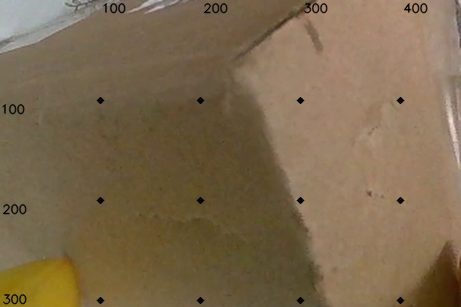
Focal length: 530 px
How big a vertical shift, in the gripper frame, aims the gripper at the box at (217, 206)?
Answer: I'd say 0.031 m up.
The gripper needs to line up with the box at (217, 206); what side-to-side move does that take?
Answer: That's 0.006 m left.
